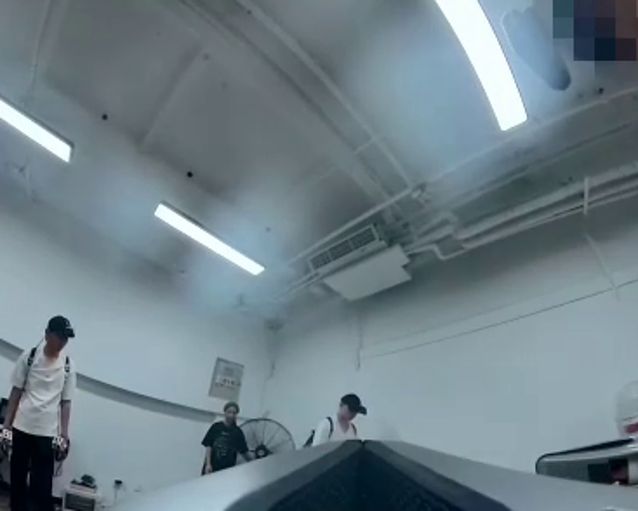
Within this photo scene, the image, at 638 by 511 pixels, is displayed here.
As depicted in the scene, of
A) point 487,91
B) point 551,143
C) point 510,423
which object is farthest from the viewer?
point 551,143

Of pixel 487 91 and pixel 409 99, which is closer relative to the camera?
pixel 487 91

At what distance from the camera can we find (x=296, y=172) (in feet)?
9.069

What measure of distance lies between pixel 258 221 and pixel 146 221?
1495 mm

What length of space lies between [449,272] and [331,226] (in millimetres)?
1507

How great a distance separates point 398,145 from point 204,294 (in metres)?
3.366

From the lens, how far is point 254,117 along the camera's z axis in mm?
2371

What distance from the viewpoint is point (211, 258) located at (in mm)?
3751

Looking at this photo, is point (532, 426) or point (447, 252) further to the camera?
point (447, 252)

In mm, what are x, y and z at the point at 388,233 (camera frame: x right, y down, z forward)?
(740, -249, 2785)

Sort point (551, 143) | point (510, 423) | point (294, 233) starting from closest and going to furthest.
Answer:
1. point (510, 423)
2. point (551, 143)
3. point (294, 233)

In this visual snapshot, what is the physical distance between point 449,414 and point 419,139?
2.609 m

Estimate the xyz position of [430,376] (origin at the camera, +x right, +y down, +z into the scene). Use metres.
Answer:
(1.073, 1.167, 2.204)

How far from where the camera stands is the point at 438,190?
2710 millimetres

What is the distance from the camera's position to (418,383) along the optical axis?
2.247 meters

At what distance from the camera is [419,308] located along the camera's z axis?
2.755 meters

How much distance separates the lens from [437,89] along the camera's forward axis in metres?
1.992

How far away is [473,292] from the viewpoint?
2.378 meters

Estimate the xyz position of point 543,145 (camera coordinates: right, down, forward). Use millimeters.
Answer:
(2174, -1252, 2052)

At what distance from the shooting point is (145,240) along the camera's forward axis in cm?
348.7

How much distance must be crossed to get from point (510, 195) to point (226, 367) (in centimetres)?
444.8

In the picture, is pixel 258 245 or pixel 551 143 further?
pixel 258 245

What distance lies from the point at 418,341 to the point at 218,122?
9.685 feet
